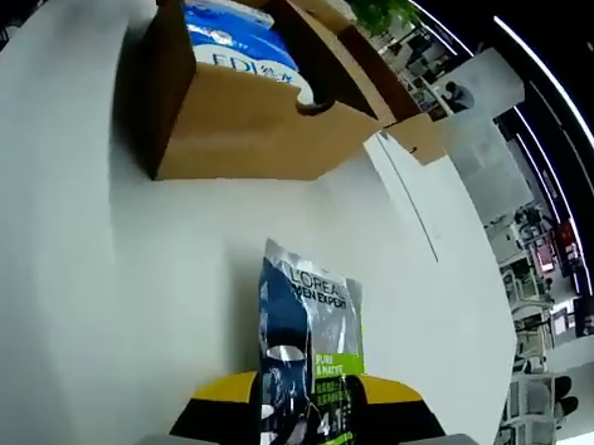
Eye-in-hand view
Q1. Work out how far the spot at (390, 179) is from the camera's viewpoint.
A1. That's 0.390 m.

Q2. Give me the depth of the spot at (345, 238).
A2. Roughly 0.254 m.

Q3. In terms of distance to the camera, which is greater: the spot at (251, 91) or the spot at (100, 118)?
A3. The spot at (100, 118) sits farther back.

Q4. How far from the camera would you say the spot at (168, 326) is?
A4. About 0.125 m from the camera.

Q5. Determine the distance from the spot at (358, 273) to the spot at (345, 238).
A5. 0.036 m

